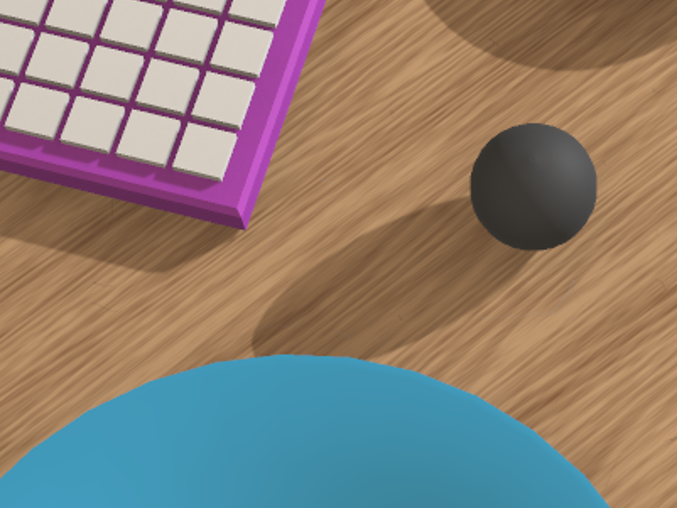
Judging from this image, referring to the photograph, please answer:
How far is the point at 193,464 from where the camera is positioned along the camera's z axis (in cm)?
70.0

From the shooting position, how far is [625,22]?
29.85 inches

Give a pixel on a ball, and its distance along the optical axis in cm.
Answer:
[534, 186], 69.6 cm

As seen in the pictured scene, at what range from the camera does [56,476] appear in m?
0.70

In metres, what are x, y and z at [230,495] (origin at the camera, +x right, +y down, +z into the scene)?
(-0.033, 0.073, 0.699)

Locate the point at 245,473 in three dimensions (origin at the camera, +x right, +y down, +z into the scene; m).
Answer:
(-0.028, 0.066, 0.699)

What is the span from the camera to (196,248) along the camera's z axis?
0.74 meters

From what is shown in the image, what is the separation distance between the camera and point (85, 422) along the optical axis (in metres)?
0.70

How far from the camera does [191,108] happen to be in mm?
745

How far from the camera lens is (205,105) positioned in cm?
74.2

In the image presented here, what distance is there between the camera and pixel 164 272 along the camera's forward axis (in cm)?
73.8
